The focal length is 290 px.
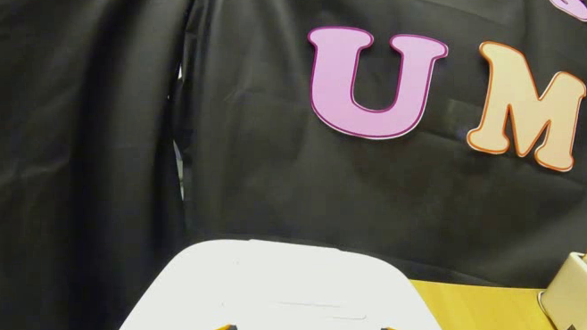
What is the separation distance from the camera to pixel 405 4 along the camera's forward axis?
0.530m

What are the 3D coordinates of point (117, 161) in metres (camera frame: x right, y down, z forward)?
(-0.375, -0.024, 0.530)

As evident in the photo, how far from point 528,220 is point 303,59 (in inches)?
28.27

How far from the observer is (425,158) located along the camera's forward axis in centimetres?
58.4

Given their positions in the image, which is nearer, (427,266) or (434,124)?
(434,124)

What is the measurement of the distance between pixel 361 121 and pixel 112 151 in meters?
0.539

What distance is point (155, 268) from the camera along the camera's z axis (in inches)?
24.96

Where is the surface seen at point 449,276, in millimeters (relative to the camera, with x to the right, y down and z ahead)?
(420, 322, 627)

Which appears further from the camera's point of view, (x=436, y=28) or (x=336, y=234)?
(x=336, y=234)

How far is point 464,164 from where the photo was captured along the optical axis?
1.832 ft

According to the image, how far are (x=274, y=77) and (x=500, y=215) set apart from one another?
26.17 inches

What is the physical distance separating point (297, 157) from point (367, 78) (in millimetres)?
264

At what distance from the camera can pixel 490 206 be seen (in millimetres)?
561

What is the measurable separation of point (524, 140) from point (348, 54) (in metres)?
0.457

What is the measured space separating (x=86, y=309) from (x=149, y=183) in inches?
14.43

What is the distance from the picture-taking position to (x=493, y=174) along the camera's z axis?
53.9 cm

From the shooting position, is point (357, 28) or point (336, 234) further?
point (336, 234)

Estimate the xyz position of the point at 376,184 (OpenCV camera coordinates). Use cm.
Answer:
(19.0, 4.7, 63.6)

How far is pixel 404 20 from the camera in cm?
54.1

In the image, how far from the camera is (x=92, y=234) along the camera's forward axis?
0.477m

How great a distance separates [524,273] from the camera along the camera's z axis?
538mm
